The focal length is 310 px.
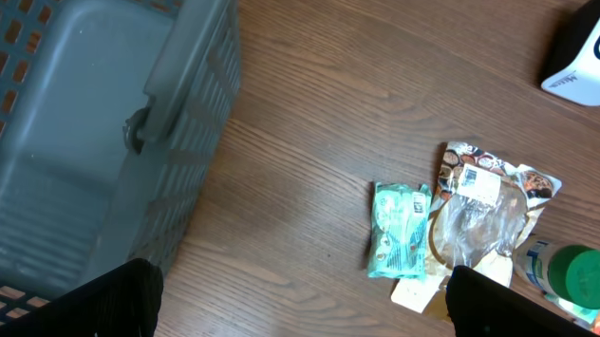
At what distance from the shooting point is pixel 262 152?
1.337ft

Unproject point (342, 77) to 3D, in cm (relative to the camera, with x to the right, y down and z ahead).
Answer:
(5.7, -12.2, 41.3)

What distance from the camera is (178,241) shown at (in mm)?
374

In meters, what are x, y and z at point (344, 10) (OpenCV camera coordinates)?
(0.060, -0.213, 0.415)

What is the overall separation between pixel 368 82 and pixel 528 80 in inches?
8.85

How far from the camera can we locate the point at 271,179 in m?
0.407

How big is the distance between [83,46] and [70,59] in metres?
0.022

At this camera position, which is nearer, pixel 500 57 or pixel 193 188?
pixel 193 188

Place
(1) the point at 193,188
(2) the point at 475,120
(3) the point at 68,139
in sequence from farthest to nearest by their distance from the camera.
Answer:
(2) the point at 475,120
(3) the point at 68,139
(1) the point at 193,188

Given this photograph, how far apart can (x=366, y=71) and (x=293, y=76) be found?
0.099 metres

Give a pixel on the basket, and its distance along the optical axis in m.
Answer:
(91, 140), 0.376 m

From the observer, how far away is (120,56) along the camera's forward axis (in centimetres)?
38.4

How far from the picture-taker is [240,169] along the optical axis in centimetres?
40.6

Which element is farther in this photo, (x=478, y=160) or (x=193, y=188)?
(x=478, y=160)

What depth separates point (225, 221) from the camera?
404mm

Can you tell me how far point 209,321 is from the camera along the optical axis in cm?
40.1

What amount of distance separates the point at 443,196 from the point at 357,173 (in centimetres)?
11.4

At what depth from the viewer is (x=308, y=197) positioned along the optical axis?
409 mm
